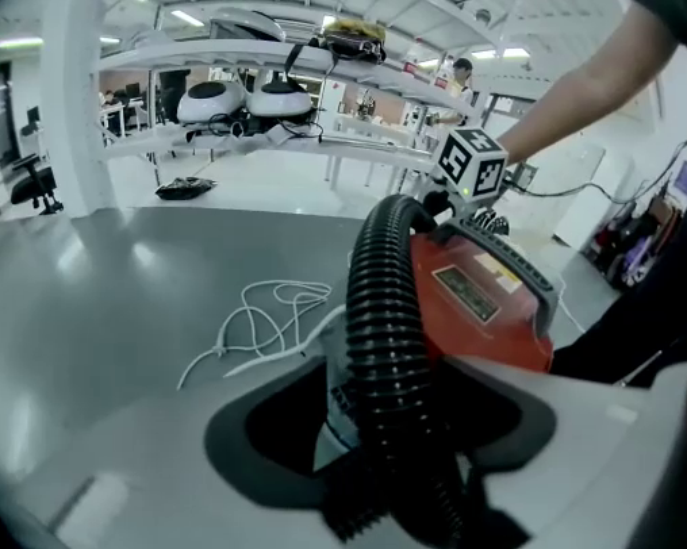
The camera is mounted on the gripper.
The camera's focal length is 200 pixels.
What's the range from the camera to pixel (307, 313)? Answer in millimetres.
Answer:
around 626 mm
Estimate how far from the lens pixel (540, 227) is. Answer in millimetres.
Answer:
around 2345 mm
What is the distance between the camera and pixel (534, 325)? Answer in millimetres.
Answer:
around 123 mm
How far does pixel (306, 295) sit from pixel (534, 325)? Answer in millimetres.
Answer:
around 613 mm
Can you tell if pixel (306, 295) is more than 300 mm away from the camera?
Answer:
yes
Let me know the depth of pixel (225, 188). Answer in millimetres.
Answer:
around 1318 mm
